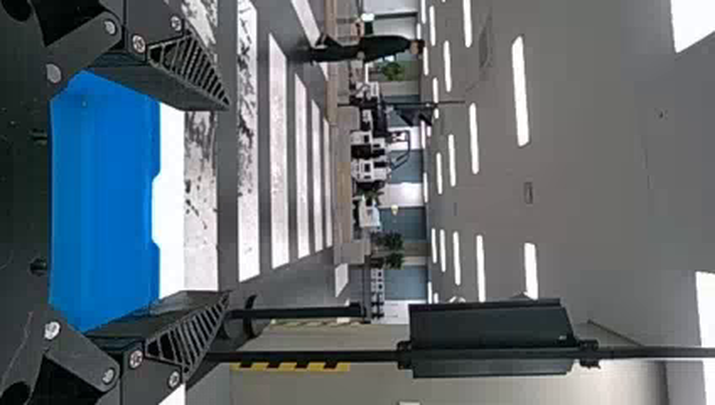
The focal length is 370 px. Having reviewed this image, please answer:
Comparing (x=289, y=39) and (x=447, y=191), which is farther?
(x=447, y=191)

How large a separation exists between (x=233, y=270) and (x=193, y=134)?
993 millimetres

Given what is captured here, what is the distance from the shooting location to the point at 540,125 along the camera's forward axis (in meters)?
3.881

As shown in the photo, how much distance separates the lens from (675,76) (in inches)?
79.38

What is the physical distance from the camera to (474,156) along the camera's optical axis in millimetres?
6859

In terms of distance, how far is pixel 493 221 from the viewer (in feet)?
19.055

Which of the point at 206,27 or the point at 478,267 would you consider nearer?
the point at 206,27

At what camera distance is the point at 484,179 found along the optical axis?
6262mm

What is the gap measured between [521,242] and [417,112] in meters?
3.802

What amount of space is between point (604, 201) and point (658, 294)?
78.2 centimetres

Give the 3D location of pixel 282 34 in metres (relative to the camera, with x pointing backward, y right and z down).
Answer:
(-3.953, -0.821, -1.814)

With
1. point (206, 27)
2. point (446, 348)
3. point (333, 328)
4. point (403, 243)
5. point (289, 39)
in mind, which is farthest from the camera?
point (403, 243)

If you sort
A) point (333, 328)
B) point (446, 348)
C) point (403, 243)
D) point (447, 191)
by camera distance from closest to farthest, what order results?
1. point (446, 348)
2. point (333, 328)
3. point (447, 191)
4. point (403, 243)

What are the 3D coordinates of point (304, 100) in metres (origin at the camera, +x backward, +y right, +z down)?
(-4.882, -0.716, -1.350)

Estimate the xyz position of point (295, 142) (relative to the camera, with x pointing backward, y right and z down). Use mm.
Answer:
(-4337, -736, -696)

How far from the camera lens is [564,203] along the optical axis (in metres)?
3.400

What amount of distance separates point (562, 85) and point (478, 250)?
3984 mm

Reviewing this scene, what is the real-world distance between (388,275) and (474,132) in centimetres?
888.7

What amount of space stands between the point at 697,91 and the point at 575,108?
128.0cm

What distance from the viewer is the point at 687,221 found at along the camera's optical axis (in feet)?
6.487

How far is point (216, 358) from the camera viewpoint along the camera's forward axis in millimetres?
1666

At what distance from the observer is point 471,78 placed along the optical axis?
6.882m
